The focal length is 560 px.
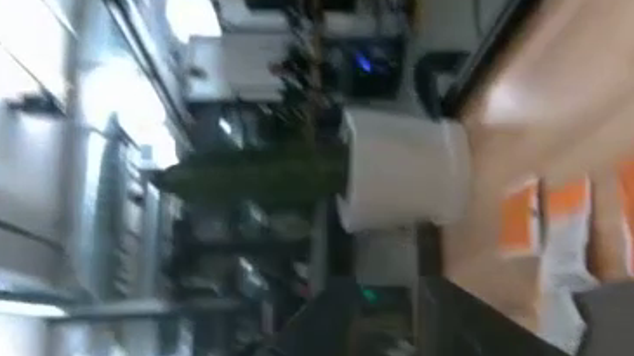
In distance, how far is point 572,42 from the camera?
0.405m

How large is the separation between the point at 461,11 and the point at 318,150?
10.501 ft

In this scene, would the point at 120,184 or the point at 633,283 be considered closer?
the point at 633,283

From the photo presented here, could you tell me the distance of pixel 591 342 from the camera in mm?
363

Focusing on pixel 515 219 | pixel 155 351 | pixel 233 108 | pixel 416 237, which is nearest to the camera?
pixel 515 219

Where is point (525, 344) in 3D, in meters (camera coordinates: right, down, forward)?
(0.028, 0.022, 0.073)

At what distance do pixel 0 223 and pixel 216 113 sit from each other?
219.1 centimetres

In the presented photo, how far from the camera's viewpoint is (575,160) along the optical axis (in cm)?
39.7

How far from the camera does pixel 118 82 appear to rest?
515.3cm

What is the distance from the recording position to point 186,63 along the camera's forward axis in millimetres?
5392

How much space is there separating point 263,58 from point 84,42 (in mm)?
1575

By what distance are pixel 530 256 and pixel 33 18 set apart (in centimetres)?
460.1

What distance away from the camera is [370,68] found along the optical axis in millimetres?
5489

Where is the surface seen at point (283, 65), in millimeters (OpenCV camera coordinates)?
(-308, -1081, 5491)

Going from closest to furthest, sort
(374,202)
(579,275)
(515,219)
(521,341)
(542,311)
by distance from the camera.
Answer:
(521,341), (579,275), (542,311), (515,219), (374,202)

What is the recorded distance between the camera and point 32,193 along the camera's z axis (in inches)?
170.48

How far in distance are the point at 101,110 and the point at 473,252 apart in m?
4.895

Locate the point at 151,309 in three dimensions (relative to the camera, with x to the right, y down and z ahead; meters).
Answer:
(-1.385, 1.118, 4.745)

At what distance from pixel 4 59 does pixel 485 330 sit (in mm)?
4557

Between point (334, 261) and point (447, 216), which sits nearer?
point (447, 216)

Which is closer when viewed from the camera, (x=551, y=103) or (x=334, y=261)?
(x=551, y=103)

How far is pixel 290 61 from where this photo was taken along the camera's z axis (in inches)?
216.07

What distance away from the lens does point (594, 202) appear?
14.51 inches
